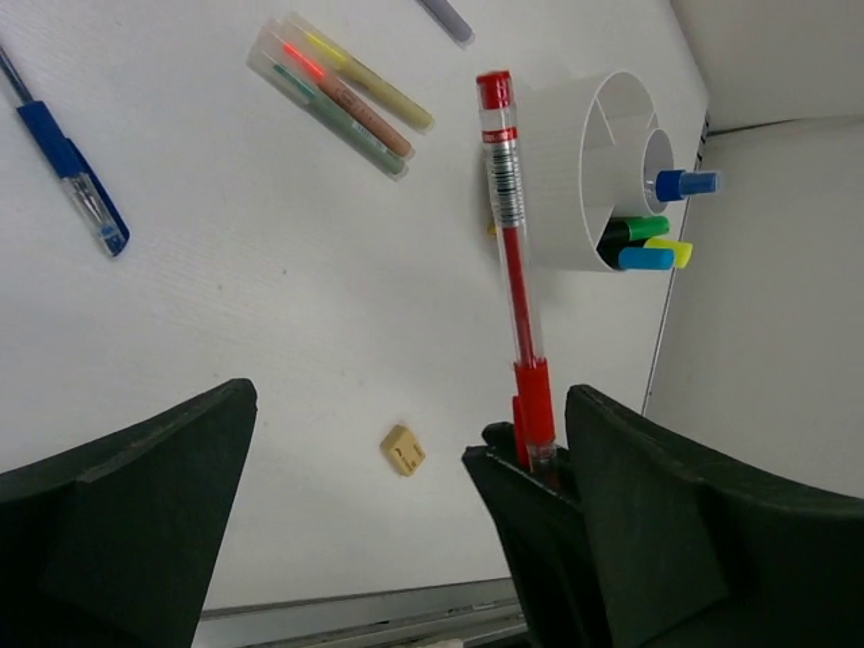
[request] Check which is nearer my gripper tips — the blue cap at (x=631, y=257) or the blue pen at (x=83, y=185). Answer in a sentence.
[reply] Checking the blue cap at (x=631, y=257) against the blue pen at (x=83, y=185), the one nearer my gripper is the blue pen.
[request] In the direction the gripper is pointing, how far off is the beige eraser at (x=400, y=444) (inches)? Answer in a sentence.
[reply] For the fingertips to be even with the beige eraser at (x=400, y=444), the arm must advance 3.7in.
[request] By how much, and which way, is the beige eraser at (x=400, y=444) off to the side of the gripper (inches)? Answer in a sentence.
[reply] Centering the tool tip on the beige eraser at (x=400, y=444) calls for a sideways translation of 0.5in to the left.
